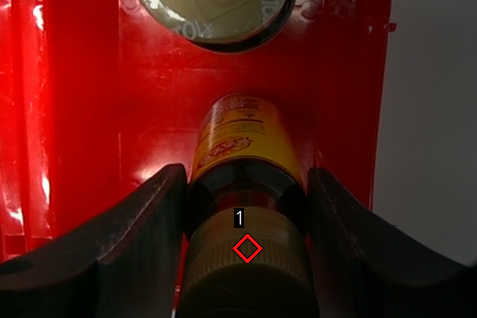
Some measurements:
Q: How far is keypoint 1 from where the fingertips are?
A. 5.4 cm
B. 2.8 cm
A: A. 5.4 cm
